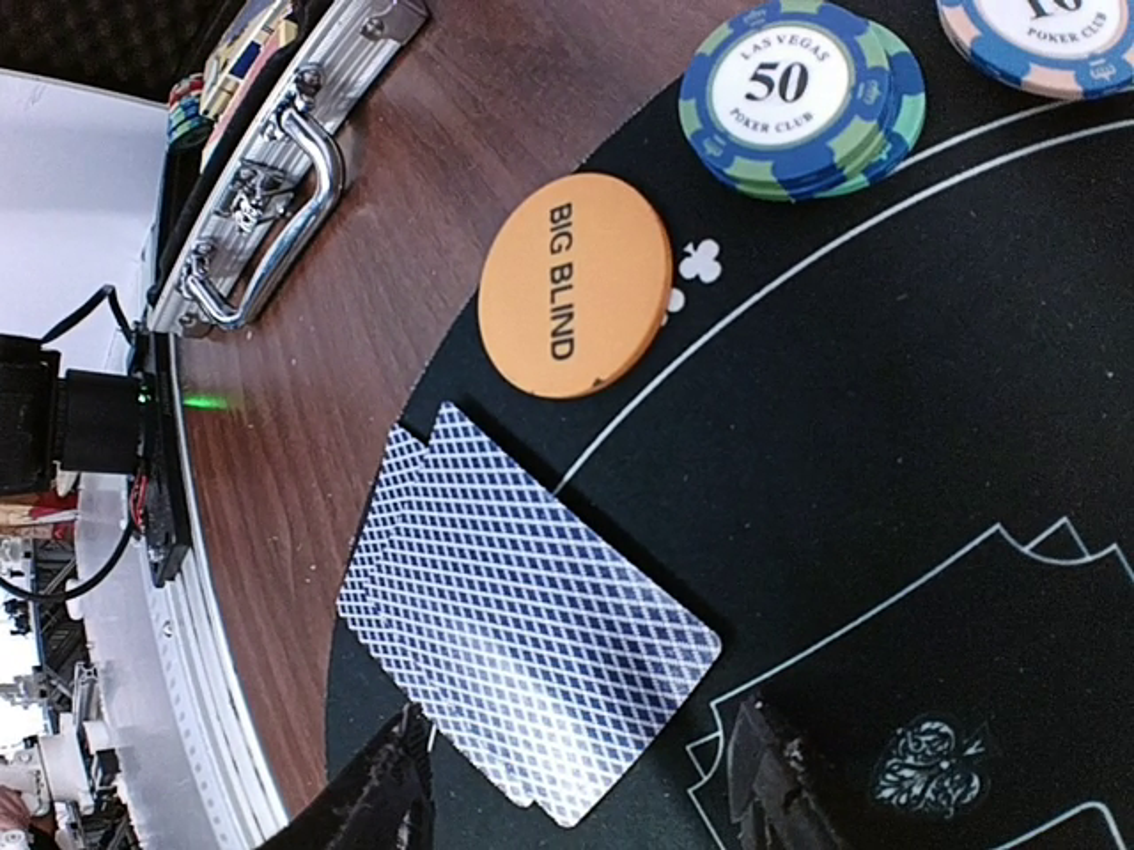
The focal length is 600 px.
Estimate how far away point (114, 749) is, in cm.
47.3
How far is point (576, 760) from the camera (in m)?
0.114
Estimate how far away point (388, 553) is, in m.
0.155
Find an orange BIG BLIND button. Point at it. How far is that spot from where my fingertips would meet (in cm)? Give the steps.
Where the fingertips would meet: pixel (585, 742), depth ≈ 9.2 cm
Orange BIG BLIND button: pixel (576, 282), depth ≈ 12.0 cm
Forward = object depth − fingertip depth = 12.0 − 9.2 = 2.8 cm
Right of the fingertips ≈ -0.1 cm
Down from the fingertips ≈ -8.3 cm
Straight-line distance = √(forward² + right² + down²) = √(2.8² + (-0.1)² + (-8.3)²) = 8.8 cm
